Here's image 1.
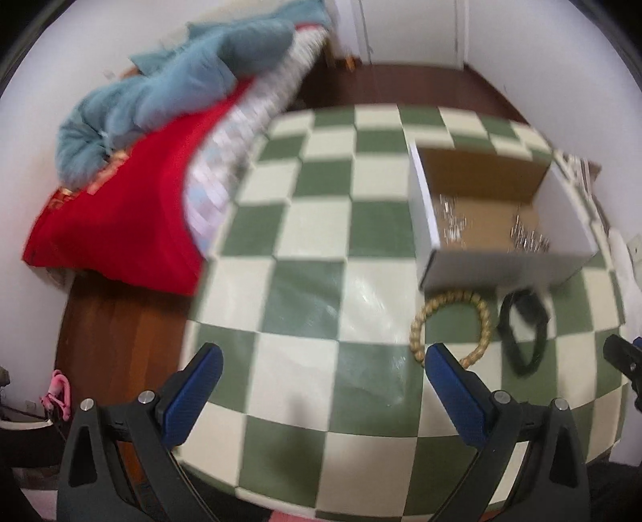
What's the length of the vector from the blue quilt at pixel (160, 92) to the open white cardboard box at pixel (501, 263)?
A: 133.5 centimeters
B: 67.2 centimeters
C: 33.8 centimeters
B
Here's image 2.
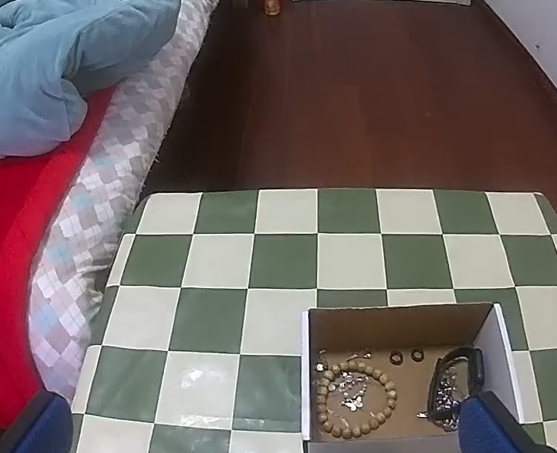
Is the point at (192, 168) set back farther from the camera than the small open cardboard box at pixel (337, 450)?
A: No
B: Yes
B
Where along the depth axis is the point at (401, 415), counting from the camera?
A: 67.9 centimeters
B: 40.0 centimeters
B
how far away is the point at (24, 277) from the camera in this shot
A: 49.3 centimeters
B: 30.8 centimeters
A
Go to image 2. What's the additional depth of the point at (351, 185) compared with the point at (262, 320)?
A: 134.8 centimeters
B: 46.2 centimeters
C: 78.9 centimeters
C
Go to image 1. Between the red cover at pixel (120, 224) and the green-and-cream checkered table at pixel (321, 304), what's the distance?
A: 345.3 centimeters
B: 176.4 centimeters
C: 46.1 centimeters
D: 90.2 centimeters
C
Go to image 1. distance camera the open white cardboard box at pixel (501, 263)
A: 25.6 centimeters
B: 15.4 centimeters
B
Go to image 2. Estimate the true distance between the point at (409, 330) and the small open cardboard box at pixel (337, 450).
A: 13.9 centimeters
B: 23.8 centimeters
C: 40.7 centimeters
A
